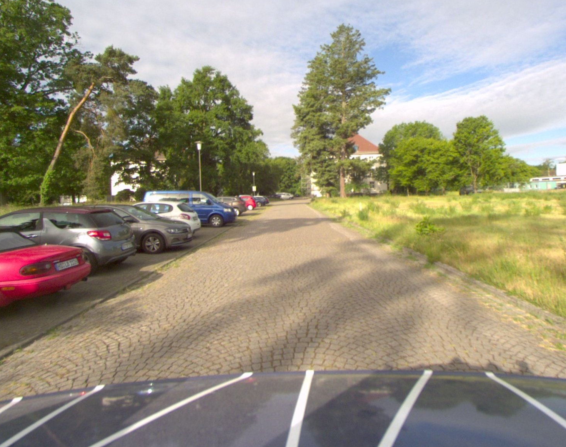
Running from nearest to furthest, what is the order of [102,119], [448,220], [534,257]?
[534,257] → [448,220] → [102,119]

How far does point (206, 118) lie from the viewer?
63534 millimetres

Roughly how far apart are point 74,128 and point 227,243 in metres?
38.4

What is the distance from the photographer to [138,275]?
846cm

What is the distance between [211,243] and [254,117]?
60.6m

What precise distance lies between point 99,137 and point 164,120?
1391 cm

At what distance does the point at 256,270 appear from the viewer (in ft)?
26.1

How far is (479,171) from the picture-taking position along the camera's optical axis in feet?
154

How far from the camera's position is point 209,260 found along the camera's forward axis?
971 centimetres

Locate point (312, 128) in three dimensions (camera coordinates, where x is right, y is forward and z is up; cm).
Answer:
(525, 5858, 1631)

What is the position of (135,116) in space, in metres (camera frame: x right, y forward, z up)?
(-21.81, 53.36, 16.07)

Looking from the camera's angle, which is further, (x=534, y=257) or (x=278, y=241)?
(x=278, y=241)

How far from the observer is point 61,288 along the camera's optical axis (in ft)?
18.1

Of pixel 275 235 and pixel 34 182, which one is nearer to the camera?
pixel 275 235

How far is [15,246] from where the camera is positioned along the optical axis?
243 inches

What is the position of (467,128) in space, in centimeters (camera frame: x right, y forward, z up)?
(2558, 4538, 1302)

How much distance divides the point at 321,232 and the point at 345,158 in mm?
45414

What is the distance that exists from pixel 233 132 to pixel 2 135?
34446 mm

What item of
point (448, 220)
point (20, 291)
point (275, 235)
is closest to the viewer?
point (20, 291)

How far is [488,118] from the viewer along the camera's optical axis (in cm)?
4593

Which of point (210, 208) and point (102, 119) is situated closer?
point (210, 208)

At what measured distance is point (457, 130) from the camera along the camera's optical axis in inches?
1933

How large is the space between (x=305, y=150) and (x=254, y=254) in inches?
2046
